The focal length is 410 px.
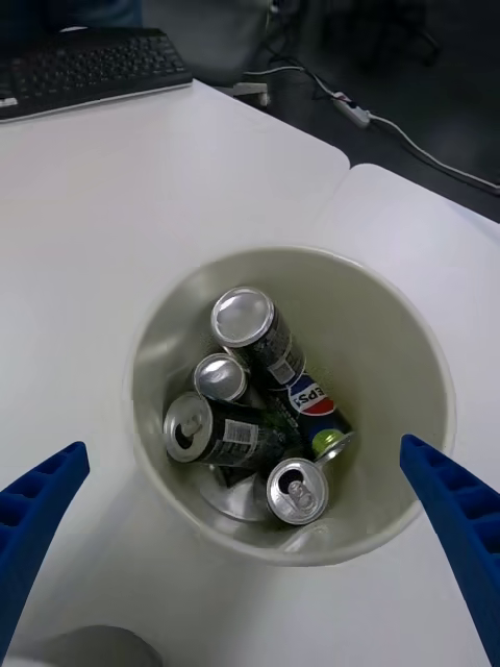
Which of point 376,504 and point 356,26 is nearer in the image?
point 376,504

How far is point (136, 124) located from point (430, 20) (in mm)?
2946

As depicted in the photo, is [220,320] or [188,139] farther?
[188,139]

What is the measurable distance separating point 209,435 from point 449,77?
285.9 cm

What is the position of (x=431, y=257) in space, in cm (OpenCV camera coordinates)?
(27.4, -11.6, 61.0)

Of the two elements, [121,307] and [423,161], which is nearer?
[121,307]

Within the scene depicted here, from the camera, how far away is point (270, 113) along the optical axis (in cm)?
214.2

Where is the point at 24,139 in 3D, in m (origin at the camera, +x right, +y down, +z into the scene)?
(-0.365, -0.320, 0.661)

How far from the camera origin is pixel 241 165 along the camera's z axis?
2.230 ft

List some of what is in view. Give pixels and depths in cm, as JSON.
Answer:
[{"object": "black keyboard", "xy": [93, 63], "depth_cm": 74.8}]

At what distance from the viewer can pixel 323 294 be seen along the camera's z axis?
0.337 meters

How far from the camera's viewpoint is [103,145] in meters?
0.672

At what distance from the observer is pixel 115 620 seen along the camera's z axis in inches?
14.94

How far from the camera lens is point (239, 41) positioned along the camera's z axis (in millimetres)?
1533

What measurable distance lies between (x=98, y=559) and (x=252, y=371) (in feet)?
0.812

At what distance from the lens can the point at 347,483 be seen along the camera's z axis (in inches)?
14.71

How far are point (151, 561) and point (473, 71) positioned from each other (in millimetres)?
3029

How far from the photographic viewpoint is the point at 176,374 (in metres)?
0.336
